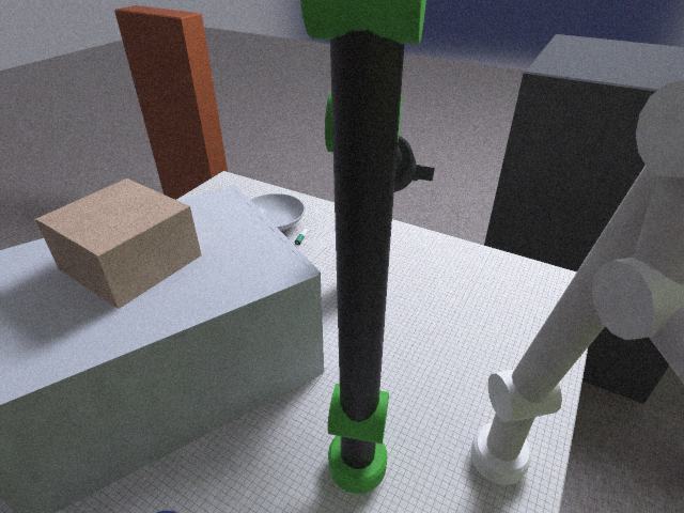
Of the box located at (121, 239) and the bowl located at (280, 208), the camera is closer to the box.
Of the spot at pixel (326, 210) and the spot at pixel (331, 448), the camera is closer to the spot at pixel (331, 448).
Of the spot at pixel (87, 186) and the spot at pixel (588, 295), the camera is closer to the spot at pixel (588, 295).
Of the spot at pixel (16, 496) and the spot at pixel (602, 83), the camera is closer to the spot at pixel (16, 496).
